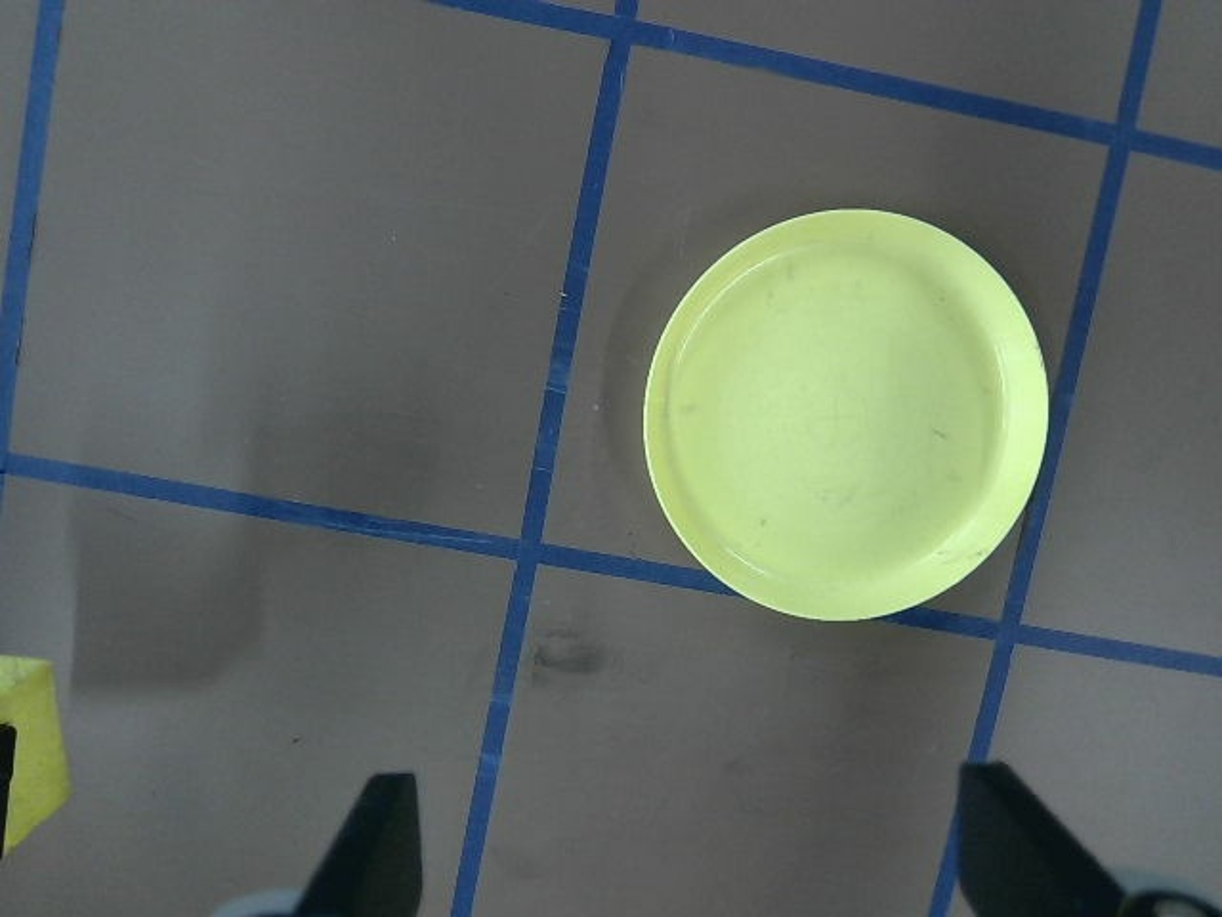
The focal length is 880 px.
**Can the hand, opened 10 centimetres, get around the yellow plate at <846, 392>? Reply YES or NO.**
NO

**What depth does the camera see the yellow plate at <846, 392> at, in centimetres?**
41.0 centimetres

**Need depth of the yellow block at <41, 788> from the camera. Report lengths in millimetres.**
358 millimetres

